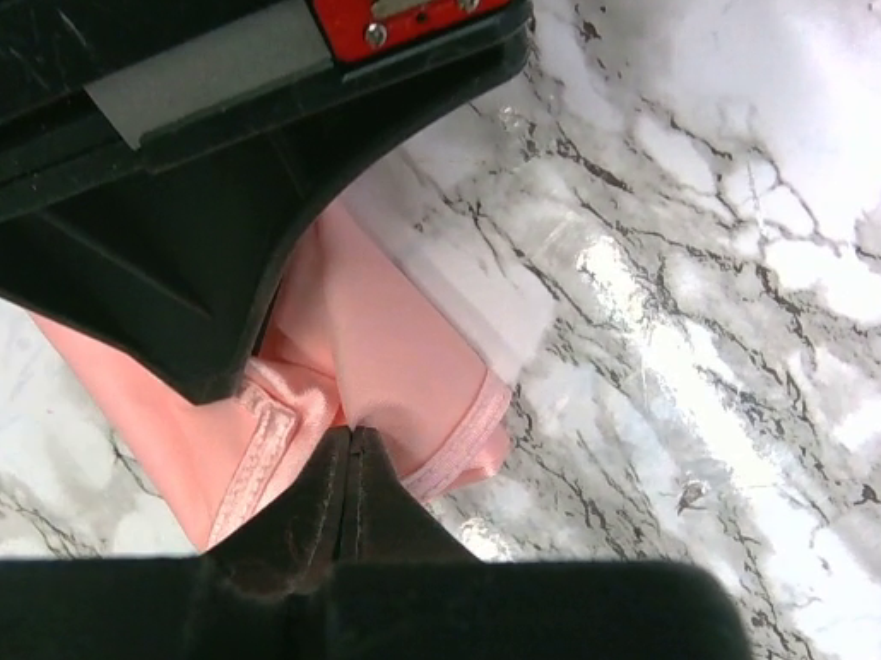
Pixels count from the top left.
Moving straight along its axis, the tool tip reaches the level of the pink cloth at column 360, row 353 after 2cm.
